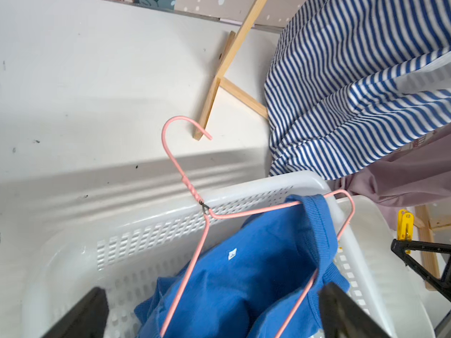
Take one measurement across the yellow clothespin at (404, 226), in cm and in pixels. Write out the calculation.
Real size: about 3.9 cm
Opposite edges: (404, 240), (406, 210)
Size in the image = sqrt((406 - 404)^2 + (240 - 210)^2) = 30 px
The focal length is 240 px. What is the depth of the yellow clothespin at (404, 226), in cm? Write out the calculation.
Distance from the camera = focal length * real size / size in the image = 240 * 3.9 / 30 = 31.2 cm
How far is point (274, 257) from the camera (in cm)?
31.8
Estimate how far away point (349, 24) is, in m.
0.375
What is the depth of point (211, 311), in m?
0.246
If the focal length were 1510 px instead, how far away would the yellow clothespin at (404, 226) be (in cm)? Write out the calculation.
Distance from the camera = focal length * real size / size in the image = 1510 * 3.9 / 30 = 196.3 cm
